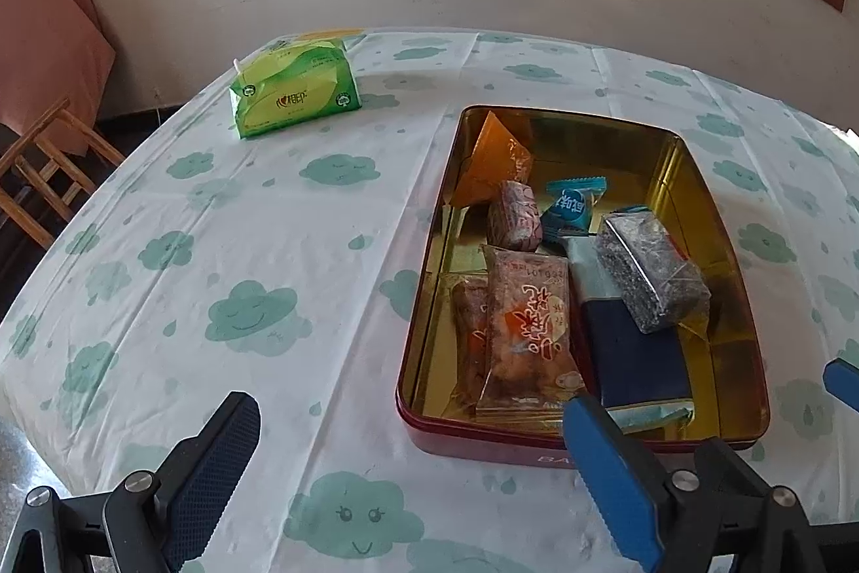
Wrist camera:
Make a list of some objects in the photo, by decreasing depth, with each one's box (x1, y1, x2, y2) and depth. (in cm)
green tissue pack: [230, 39, 361, 138], 35.8 cm
orange snack wrapper: [450, 112, 533, 208], 25.4 cm
small blue candy packet: [541, 176, 607, 243], 23.8 cm
brown snack packet: [450, 274, 488, 410], 21.2 cm
brown snack packet: [476, 246, 585, 414], 16.6 cm
clear wrapped black snack: [598, 207, 710, 336], 16.2 cm

